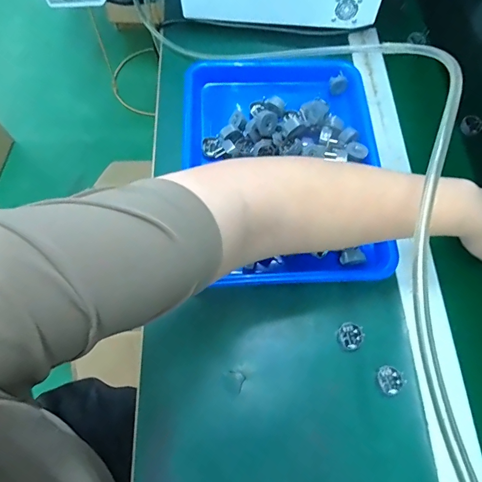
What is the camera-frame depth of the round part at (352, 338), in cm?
41.6
